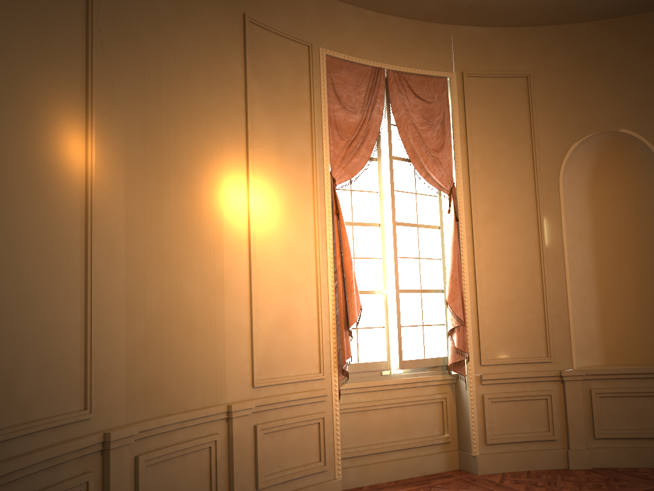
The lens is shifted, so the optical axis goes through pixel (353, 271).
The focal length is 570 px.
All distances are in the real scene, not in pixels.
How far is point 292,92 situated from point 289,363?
2181 millimetres

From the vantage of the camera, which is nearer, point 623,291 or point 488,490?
point 488,490

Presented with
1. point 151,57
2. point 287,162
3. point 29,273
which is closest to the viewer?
point 29,273

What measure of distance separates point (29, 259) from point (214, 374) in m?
1.54

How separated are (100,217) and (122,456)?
1.28 m

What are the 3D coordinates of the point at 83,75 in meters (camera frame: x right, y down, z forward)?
(-1.42, -1.03, 2.99)

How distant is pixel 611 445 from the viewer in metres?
5.20

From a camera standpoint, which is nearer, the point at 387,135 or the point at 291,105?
the point at 291,105

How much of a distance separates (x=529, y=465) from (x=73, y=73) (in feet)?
15.4

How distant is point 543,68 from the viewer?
18.3 ft

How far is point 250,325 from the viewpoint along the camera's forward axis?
13.4ft

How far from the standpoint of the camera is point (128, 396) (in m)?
3.14

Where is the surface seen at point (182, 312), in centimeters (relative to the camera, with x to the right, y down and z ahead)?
(-108, 26, 360)

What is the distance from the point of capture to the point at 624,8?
5.37 metres

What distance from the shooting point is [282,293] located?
4354mm

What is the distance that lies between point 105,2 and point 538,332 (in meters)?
4.33

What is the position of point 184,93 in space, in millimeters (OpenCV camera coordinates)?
(-1124, -1184, 3771)

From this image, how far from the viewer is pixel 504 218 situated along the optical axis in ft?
17.7

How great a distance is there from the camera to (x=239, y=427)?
386 cm

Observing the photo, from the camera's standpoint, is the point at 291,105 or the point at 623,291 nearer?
the point at 291,105

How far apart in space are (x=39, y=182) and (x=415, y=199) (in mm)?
3445

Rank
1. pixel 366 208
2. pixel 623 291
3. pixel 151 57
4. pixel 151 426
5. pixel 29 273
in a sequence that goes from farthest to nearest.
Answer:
pixel 623 291, pixel 366 208, pixel 151 57, pixel 151 426, pixel 29 273

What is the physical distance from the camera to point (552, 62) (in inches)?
220
